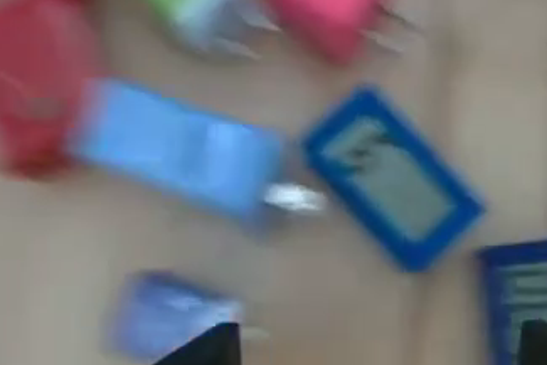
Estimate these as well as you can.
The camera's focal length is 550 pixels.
1. In the camera's picture, would you move the gripper up or down to point at the small clock at (392,180)?
up
2. i need the depth for the small clock at (392,180)
(in inches) A rough figure will do.
8 in
3. aim check on the black-framed blue rectangle at (414,253), tolerance 0.39 in
no
